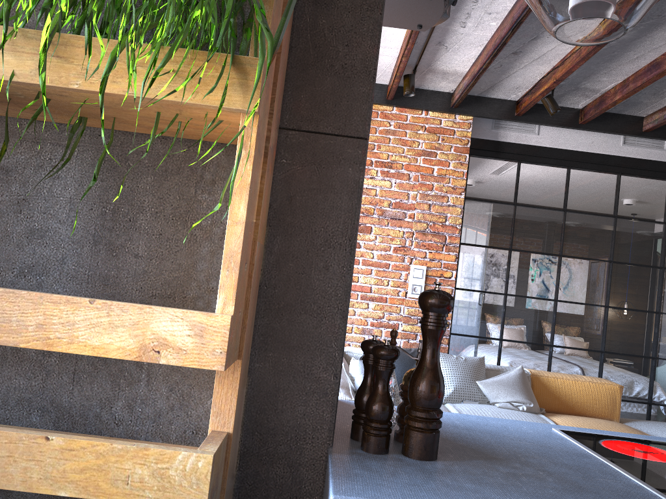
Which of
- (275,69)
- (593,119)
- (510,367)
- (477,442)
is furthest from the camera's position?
(593,119)

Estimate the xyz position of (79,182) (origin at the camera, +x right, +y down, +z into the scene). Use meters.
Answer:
(-0.41, -0.11, 0.93)

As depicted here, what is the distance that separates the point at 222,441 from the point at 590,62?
12.4ft

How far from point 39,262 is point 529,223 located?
14.5 feet

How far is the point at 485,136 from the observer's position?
15.7ft

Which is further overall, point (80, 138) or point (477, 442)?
point (477, 442)

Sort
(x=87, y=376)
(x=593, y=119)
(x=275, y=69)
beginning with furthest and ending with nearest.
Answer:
(x=593, y=119) > (x=87, y=376) > (x=275, y=69)

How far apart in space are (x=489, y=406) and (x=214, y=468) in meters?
3.38

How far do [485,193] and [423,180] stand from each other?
60cm

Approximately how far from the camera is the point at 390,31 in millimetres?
3639

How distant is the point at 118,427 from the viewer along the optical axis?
0.91 meters

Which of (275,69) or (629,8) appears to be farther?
(629,8)

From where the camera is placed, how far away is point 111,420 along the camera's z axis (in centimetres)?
91

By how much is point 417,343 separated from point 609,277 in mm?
1730

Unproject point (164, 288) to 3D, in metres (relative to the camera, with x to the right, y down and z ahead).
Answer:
(-0.27, 0.06, 0.92)

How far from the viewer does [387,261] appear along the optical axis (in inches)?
179

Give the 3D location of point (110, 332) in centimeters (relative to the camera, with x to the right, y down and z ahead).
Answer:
(-27, 10, 71)

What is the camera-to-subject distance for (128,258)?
36.4 inches

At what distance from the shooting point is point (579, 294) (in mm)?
4775

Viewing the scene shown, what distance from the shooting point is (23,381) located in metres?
0.91

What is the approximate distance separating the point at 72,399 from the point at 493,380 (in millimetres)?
3443

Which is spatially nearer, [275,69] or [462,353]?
[275,69]

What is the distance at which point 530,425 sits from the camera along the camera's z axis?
4.20 ft
